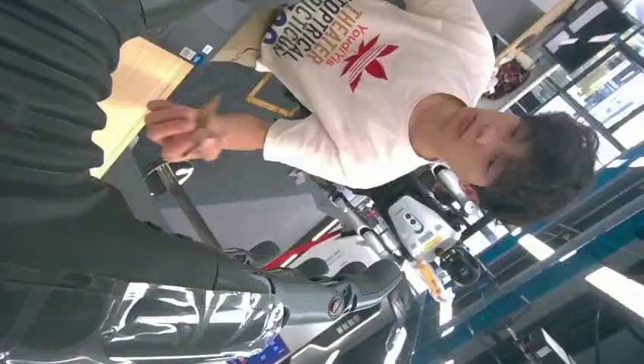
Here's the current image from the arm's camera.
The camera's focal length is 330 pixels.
<question>How far off is point x=411, y=235 from whoever took this picture?</question>
<answer>1.86 meters</answer>
<question>Depth estimate for point x=254, y=53, please.</question>
<answer>0.89 meters</answer>
<question>Compute the depth of point x=528, y=341 in camera coordinates.</question>
<answer>1.76 meters</answer>
<question>need distance point x=426, y=189 to point x=411, y=235</question>
<answer>0.29 meters</answer>
<question>Tell me the distance between the camera and point x=419, y=246.</question>
<answer>1.85 meters</answer>
